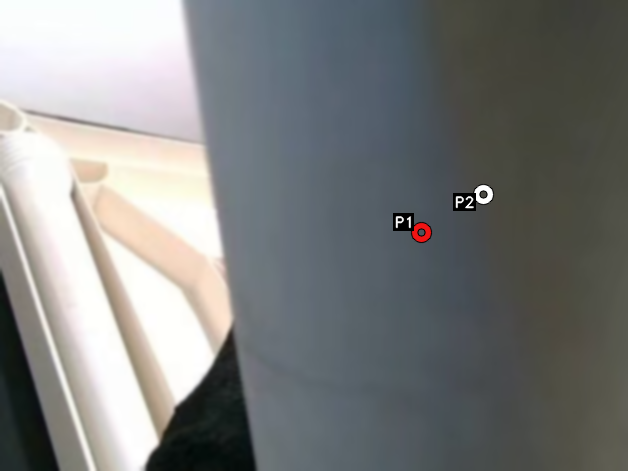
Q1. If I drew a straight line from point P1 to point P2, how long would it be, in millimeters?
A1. Looks like 6 millimetres.

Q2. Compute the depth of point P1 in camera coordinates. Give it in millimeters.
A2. Point P1 sits about 48 millimetres away.

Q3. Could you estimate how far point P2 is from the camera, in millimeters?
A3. It's 46 millimetres away.

